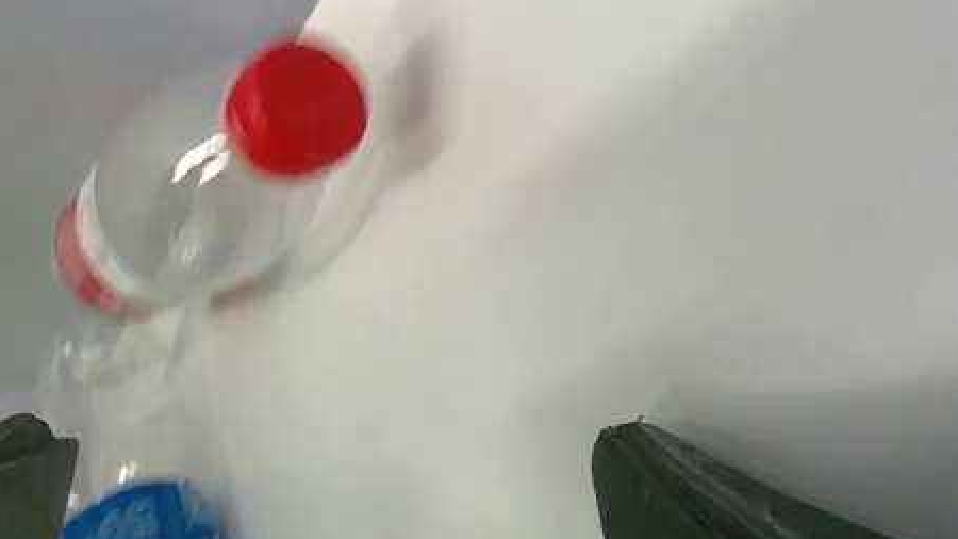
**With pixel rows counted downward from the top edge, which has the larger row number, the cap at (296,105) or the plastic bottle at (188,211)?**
the plastic bottle

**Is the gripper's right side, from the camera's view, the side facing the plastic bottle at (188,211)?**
no

